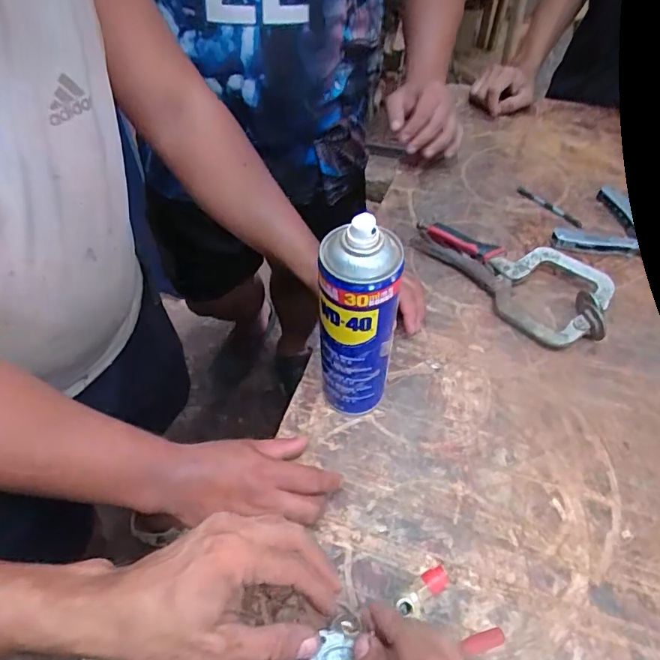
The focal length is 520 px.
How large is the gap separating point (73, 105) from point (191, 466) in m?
0.310

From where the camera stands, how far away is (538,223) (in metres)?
0.678

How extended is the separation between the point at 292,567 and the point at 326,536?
142mm

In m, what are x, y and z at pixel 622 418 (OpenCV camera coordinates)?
(0.293, 0.088, 0.517)

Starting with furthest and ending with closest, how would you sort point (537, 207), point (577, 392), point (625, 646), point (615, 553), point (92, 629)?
1. point (537, 207)
2. point (577, 392)
3. point (615, 553)
4. point (625, 646)
5. point (92, 629)

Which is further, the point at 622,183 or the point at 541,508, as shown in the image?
the point at 622,183

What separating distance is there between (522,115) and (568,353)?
1.553ft

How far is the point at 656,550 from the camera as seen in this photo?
0.439 meters

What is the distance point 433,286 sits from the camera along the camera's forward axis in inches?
24.36

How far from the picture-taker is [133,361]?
2.378 ft

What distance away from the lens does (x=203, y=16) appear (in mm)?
604

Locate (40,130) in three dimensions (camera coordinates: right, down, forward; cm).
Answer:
(-23.2, -15.9, 41.2)

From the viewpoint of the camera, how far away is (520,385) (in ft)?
1.778

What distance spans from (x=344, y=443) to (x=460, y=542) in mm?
134

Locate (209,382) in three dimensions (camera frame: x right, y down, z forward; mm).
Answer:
(-356, 157, 1526)

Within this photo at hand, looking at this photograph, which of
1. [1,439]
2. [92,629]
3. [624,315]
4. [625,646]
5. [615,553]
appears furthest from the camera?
[624,315]

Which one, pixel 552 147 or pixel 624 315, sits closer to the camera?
pixel 624 315

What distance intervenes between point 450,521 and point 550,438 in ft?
0.445

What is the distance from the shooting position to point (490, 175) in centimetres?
72.8

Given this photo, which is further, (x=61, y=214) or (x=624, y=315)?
(x=624, y=315)

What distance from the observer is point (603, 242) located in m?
0.658

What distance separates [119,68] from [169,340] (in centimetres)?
36.8

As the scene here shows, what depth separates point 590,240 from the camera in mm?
657
